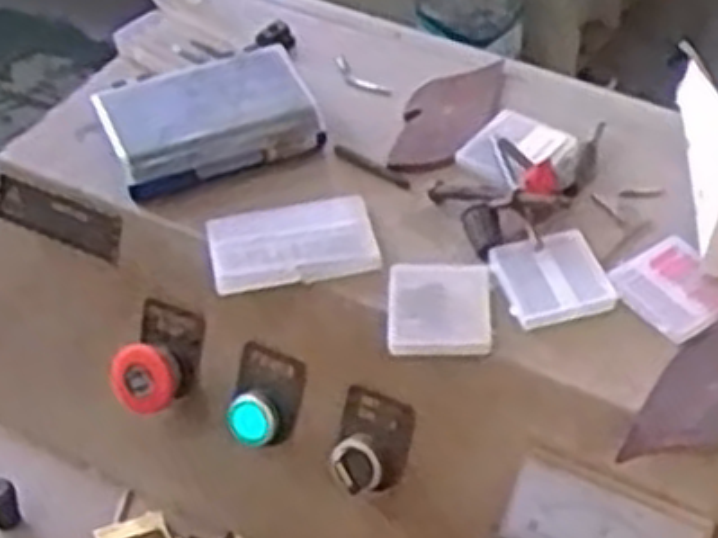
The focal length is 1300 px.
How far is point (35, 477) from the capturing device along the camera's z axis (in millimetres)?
785

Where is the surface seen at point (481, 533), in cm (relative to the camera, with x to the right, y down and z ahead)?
(6.5, 14.0, 67.7)

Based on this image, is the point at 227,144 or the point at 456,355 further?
the point at 227,144

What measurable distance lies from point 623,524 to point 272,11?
17.38 inches

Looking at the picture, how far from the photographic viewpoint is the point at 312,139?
29.93 inches

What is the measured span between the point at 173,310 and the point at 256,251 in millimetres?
73

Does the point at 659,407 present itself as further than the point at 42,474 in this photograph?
No

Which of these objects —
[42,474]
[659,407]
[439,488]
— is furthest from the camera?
[42,474]

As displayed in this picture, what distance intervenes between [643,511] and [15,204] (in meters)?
0.41

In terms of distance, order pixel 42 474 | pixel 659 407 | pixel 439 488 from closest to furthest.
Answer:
1. pixel 659 407
2. pixel 439 488
3. pixel 42 474

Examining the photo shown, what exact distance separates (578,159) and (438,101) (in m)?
0.10

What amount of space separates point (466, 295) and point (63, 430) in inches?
11.21

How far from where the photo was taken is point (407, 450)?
2.254 ft

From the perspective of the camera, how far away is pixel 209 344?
73.5cm

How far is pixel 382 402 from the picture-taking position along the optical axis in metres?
0.69

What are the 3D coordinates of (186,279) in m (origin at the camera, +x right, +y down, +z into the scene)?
(-0.096, 0.006, 0.731)

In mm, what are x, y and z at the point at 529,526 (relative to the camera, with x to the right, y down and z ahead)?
(87, 131, 653)

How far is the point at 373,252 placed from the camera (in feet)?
2.29

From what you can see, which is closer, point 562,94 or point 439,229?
point 439,229

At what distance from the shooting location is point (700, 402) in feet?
2.02

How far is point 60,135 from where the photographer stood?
81.5 cm

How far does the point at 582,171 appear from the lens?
0.74m

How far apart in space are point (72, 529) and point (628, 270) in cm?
35.6
